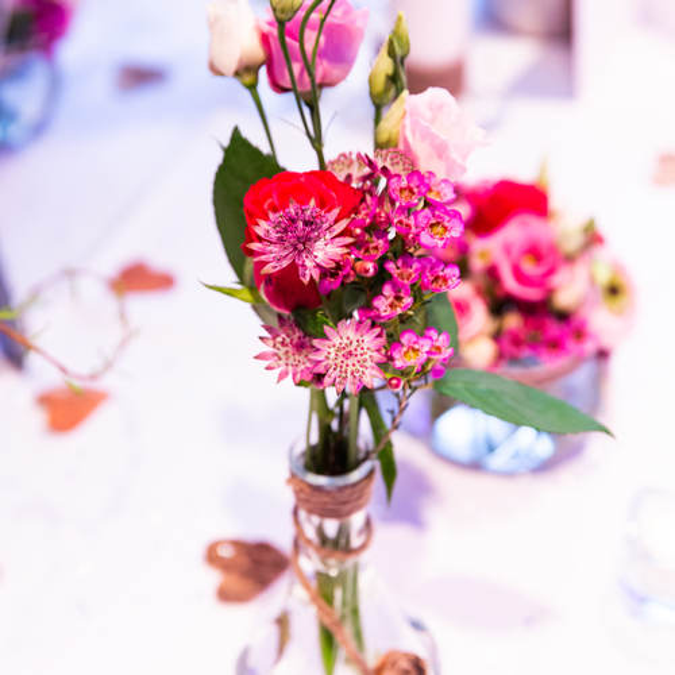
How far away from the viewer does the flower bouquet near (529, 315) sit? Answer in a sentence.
The distance between the lens and the flower bouquet near (529, 315) is 875 millimeters.
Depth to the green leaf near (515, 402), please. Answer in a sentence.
The z-distance from the camera to the green leaf near (515, 402) is 633 millimeters.
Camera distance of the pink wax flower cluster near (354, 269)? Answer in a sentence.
The estimated depth of the pink wax flower cluster near (354, 269) from the camera is 562 millimeters.
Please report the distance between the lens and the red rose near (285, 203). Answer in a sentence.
The camera sees the red rose near (285, 203) at a depth of 547 millimeters.
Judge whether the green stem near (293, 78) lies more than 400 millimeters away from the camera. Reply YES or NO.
YES.
